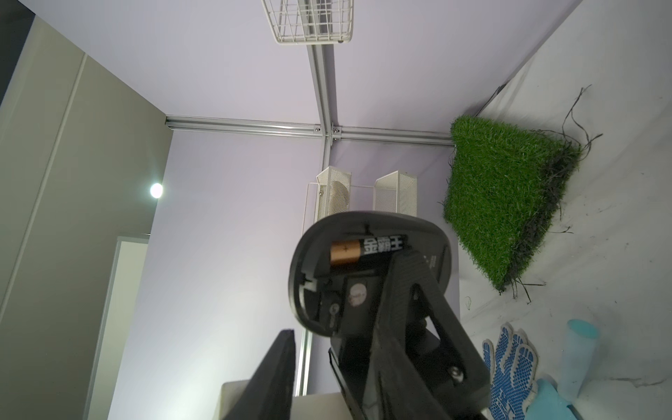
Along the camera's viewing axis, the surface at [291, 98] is 64 cm out.
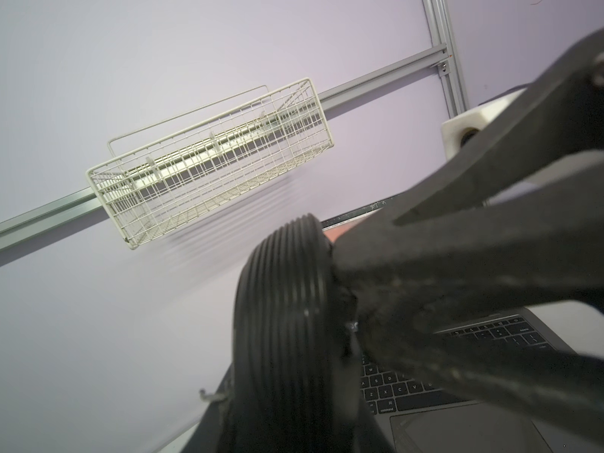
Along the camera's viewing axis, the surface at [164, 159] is 38 cm out.
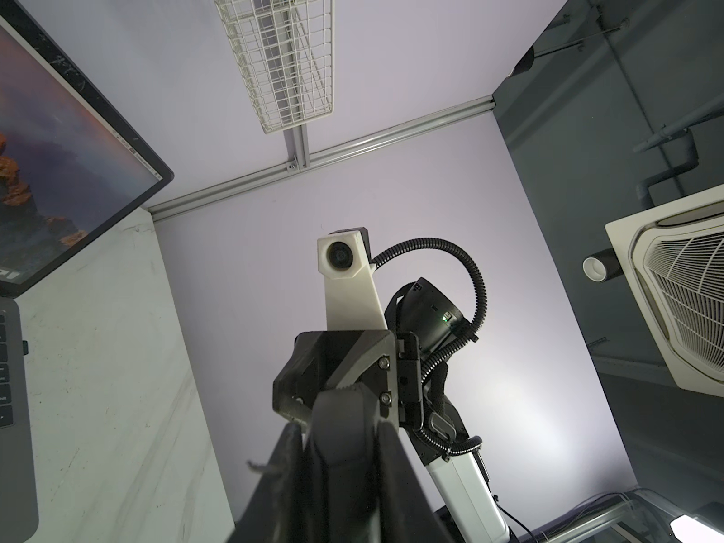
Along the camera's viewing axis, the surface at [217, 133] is 58 cm out.
